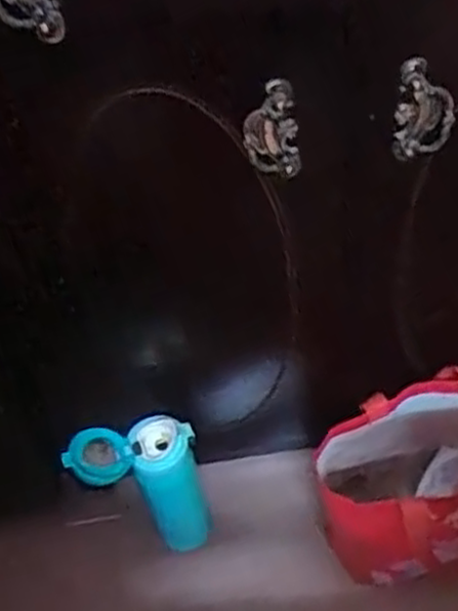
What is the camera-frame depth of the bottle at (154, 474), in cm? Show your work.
Edges: (71, 438), (207, 540)
Real size across the line of sight ≈ 18.3 cm
Size in pixels = √((207 − 71)² + (540 − 438)²) = 170 px
Focal length ≈ 790 px
Depth = focal length × real size ÷ size in pixels = 790 × 18.3 ÷ 170 = 85.0 cm
